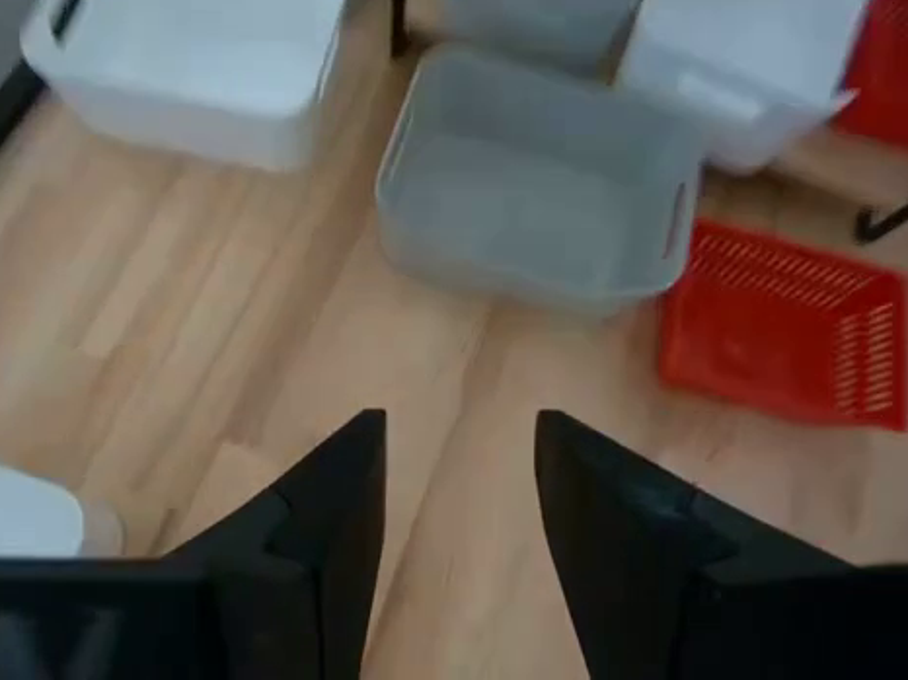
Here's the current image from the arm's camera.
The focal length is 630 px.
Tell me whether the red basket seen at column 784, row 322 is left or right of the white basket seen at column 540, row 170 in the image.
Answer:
right
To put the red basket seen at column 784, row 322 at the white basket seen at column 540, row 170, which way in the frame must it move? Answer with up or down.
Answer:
up
